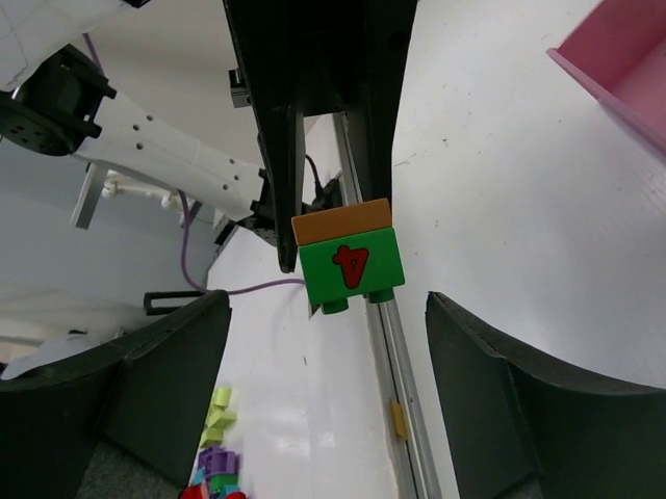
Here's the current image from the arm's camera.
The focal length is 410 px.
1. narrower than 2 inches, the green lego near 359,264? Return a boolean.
True
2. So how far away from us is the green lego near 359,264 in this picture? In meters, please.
0.131 meters.
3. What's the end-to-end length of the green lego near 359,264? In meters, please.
0.031 meters.
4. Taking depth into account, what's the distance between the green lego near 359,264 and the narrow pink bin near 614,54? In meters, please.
0.300 meters.
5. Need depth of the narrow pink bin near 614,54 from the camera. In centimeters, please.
30.1 centimeters.
